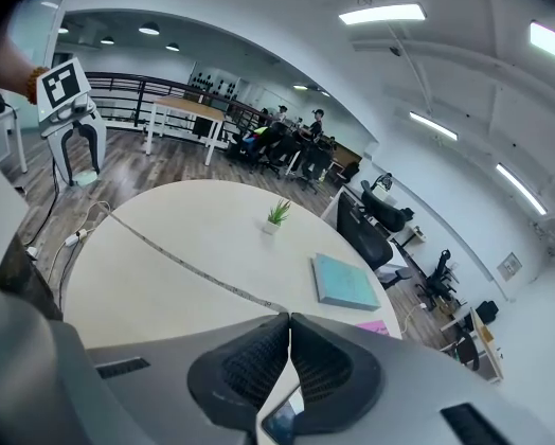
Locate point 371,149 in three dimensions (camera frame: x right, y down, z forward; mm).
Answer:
(3139, -2546, 4745)

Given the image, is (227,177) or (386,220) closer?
(386,220)

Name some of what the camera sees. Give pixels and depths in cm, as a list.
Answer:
- tape (179, 261): 32.5 cm

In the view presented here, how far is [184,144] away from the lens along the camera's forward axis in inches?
107.32

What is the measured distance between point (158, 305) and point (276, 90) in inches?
232.72

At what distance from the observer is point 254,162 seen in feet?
10.12

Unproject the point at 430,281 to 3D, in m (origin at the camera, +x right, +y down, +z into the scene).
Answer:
(3.106, 1.148, 2.299)

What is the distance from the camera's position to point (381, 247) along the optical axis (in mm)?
683

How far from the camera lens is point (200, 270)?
332mm

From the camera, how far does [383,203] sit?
2.169 feet

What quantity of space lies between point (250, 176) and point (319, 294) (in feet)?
8.86

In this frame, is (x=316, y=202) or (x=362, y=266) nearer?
(x=362, y=266)

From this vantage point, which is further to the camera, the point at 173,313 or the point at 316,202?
the point at 316,202

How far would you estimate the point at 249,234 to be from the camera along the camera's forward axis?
1.646 feet

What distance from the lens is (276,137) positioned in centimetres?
253.7

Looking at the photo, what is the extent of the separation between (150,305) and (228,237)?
0.856ft

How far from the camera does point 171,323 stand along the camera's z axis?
0.725ft

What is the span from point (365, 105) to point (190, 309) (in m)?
5.06
